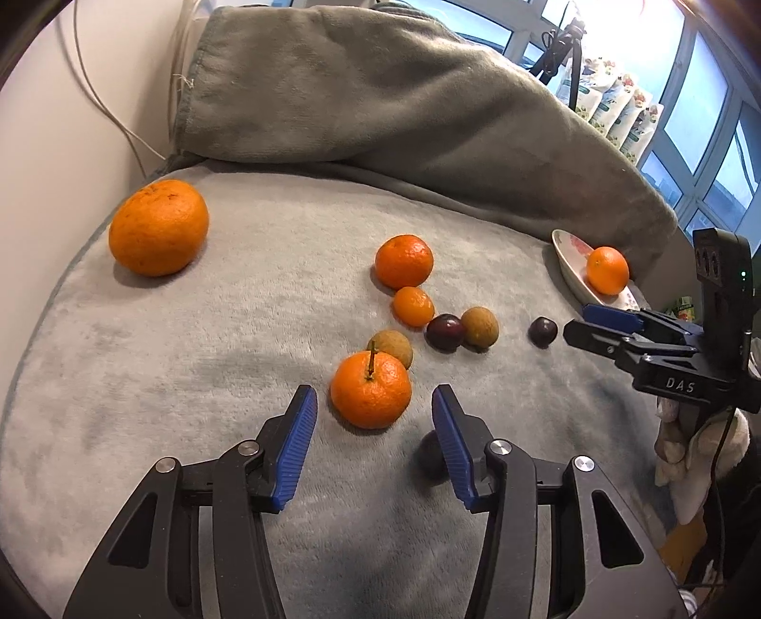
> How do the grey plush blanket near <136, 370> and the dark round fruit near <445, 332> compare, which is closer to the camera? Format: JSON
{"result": "grey plush blanket"}
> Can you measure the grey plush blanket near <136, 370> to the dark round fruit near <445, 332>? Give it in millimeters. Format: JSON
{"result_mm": 180}
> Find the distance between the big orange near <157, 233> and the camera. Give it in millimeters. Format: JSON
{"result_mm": 131}
